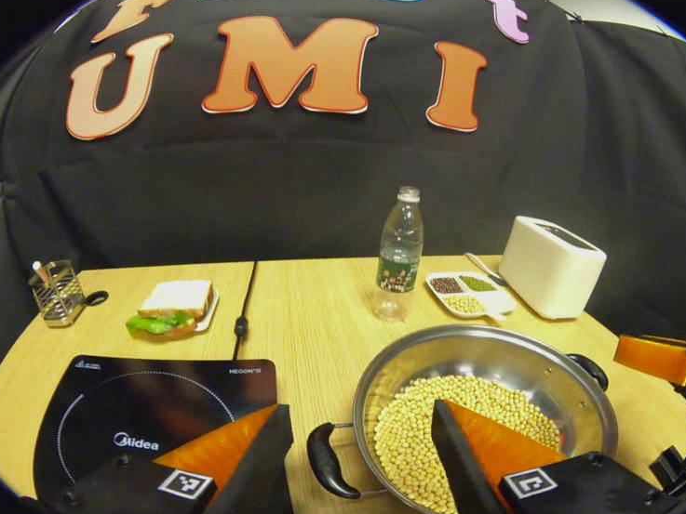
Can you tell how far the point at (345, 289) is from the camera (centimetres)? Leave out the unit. 54.2
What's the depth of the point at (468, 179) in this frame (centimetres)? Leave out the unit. 75.6
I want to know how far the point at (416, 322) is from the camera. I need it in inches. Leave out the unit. 17.9
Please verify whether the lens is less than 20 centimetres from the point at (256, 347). no
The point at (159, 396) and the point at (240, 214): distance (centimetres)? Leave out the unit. 52.6
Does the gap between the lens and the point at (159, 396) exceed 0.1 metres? yes
